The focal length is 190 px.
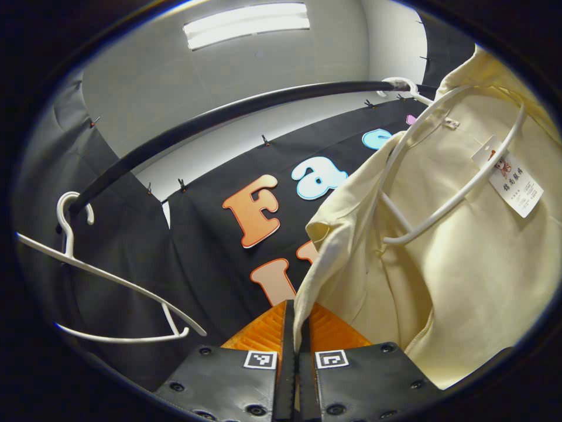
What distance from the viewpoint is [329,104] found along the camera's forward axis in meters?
1.601

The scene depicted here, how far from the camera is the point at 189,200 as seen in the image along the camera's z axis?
0.964 meters

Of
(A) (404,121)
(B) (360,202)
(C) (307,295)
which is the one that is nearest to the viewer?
(C) (307,295)

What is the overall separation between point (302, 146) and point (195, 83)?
1238 mm

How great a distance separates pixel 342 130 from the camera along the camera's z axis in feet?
2.961

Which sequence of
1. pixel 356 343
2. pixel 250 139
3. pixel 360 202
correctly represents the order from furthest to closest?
1. pixel 250 139
2. pixel 360 202
3. pixel 356 343

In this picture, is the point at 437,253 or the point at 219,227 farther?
the point at 219,227

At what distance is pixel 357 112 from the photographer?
960 mm

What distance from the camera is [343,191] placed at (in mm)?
167

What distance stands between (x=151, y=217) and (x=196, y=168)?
0.677 meters

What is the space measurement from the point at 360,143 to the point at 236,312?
1023mm

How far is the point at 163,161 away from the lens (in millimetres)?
1462

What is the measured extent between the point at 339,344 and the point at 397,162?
20.8cm

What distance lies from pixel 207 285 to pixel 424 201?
811mm

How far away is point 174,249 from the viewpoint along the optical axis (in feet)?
2.668

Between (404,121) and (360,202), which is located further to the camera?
(404,121)

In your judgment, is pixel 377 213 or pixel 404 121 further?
pixel 404 121

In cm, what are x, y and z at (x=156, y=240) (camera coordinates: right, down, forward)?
(-59.1, 15.1, 73.1)

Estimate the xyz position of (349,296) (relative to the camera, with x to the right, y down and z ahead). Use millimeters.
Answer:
(66, 96, 158)

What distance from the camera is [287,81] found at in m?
1.487

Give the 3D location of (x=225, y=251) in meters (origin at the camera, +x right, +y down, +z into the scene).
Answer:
(-0.240, 0.197, 0.764)

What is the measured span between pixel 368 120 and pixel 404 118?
255 millimetres

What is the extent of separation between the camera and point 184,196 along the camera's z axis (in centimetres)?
99.0
